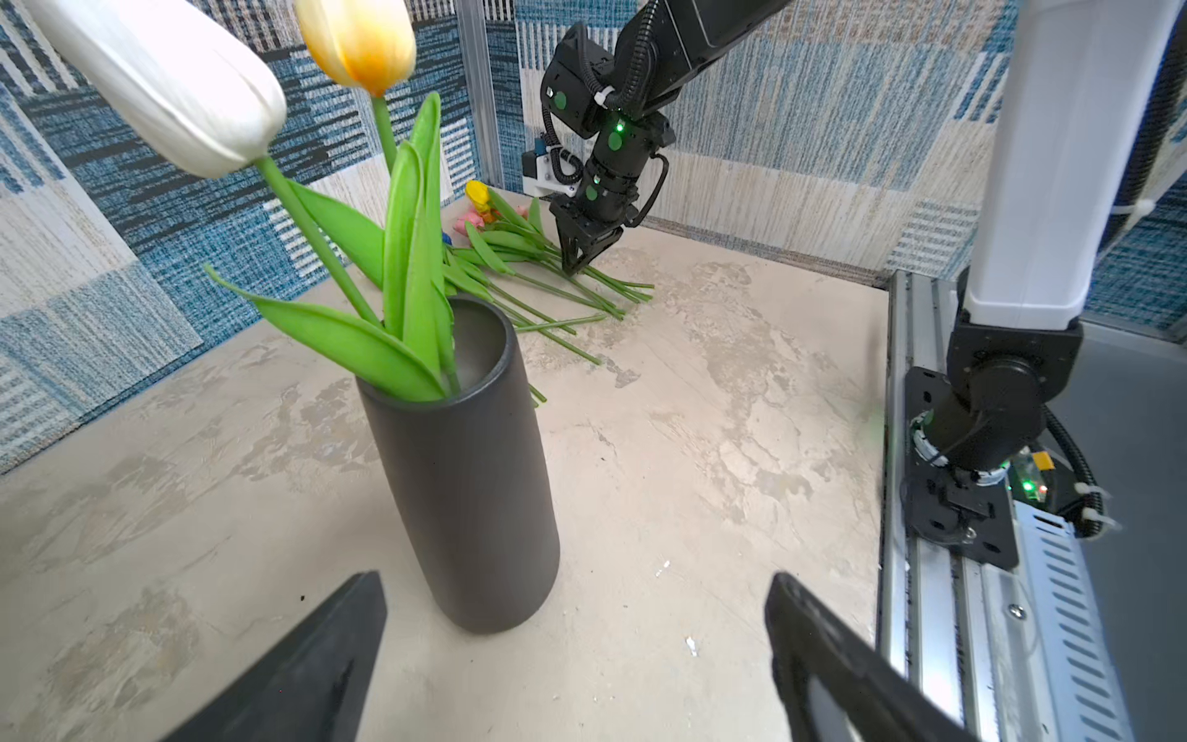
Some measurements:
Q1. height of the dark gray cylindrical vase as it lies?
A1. It's 8.4 inches tall.

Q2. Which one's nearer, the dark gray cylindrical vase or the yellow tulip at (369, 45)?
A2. Going with the yellow tulip.

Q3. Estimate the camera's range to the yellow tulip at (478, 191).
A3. About 25.5 inches.

